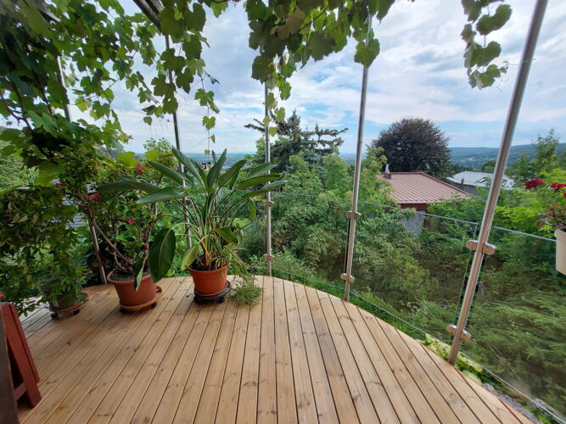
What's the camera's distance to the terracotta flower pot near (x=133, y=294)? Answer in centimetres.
Approximately 197.6 centimetres.

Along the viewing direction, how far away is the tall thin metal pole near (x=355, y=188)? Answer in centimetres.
The depth is 194.0 centimetres.

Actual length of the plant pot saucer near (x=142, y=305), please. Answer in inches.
Roughly 13.4 inches.

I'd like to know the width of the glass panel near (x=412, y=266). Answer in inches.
Roughly 41.0 inches.

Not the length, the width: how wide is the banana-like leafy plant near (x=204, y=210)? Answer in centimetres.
That'd be about 126.8 centimetres.

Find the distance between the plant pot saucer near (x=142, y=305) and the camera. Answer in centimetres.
201.4 centimetres.

